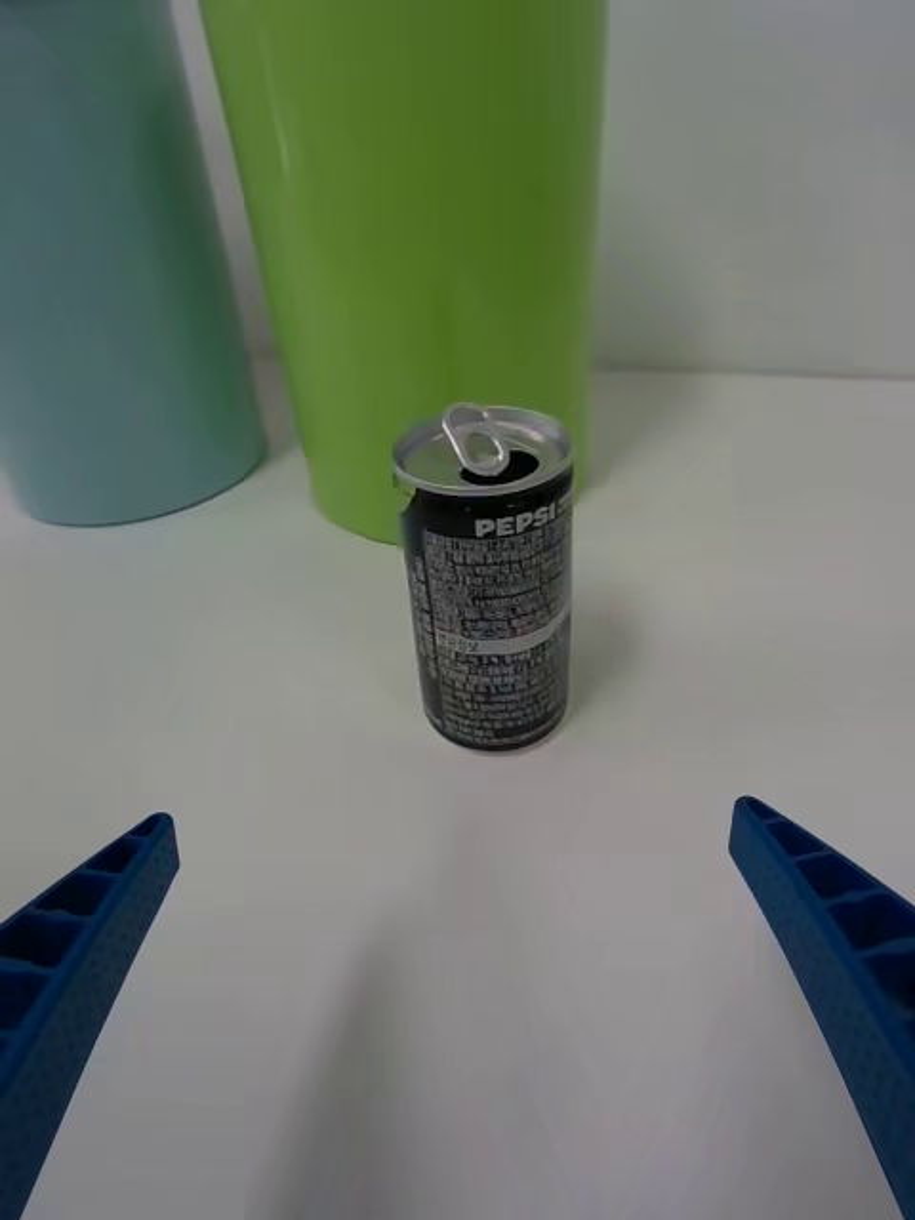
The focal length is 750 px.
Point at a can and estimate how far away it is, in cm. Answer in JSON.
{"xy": [485, 519], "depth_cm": 19.7}
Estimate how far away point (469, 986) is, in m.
0.192
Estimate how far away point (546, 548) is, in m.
0.209
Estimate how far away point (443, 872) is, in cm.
22.0
